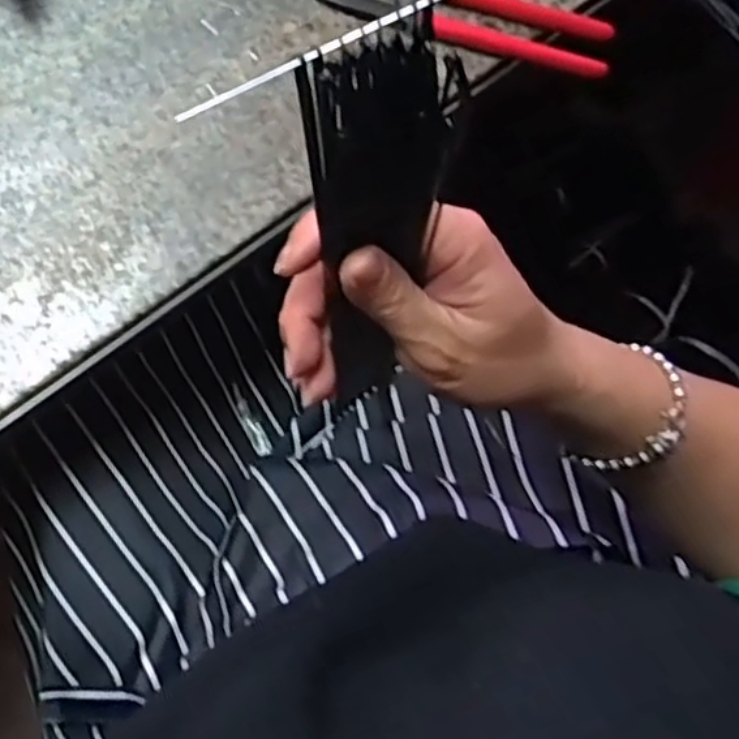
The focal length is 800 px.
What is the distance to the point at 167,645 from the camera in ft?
1.607

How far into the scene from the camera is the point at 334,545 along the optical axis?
48.8cm

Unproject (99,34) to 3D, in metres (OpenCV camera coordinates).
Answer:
(-0.154, -0.192, 0.410)

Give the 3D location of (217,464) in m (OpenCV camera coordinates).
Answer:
(-0.116, 0.065, 0.581)

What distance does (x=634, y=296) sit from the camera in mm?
1190

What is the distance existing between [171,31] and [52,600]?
0.356 m

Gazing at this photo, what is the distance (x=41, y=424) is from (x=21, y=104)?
0.704 ft

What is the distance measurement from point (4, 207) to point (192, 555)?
0.248 meters

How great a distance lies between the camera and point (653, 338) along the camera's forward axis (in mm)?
1202

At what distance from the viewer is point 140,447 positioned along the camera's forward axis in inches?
21.06

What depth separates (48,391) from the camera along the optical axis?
385 millimetres

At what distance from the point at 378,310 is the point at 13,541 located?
361 mm

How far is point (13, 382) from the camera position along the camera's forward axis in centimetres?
37.4

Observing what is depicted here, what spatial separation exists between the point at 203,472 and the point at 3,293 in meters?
0.222

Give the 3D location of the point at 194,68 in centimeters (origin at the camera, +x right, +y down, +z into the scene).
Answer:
(-9.9, -17.0, 42.1)

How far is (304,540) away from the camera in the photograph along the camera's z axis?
50.8 cm

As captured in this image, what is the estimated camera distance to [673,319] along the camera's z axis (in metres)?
1.189
